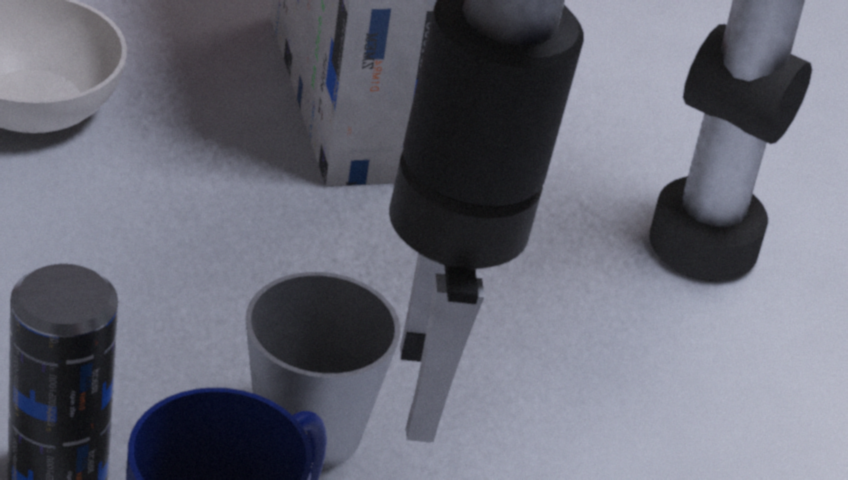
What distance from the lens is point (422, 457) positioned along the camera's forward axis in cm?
125.9

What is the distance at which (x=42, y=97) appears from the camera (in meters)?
1.456

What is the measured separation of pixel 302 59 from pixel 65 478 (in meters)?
0.397

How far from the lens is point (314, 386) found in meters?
1.185

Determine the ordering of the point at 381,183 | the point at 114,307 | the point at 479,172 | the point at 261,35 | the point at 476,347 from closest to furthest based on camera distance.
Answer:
1. the point at 479,172
2. the point at 114,307
3. the point at 476,347
4. the point at 381,183
5. the point at 261,35

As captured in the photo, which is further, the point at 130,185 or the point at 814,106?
the point at 814,106

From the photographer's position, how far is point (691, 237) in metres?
1.387

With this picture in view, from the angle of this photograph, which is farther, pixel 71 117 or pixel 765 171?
pixel 765 171

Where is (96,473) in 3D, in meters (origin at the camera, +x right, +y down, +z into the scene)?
(-0.171, 0.122, 1.186)

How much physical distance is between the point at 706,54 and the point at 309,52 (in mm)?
266

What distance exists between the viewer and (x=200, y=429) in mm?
1132

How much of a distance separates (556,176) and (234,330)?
0.865 ft

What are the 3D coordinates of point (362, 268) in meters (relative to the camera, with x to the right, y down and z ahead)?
(-0.037, 0.017, 1.375)

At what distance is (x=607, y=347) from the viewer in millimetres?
1349

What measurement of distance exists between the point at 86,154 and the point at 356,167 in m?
0.169

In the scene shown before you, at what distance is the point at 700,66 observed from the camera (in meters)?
1.333

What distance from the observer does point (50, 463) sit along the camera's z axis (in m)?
1.165
